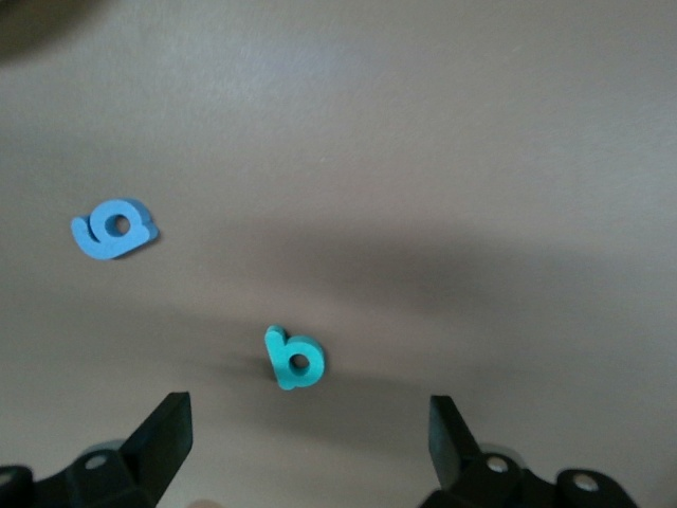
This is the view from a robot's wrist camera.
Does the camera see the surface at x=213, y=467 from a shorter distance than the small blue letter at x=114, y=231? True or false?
false
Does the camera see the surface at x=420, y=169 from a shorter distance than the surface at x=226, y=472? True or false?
true
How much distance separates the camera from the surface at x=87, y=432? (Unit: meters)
0.212 m
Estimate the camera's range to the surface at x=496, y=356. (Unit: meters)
0.204 m
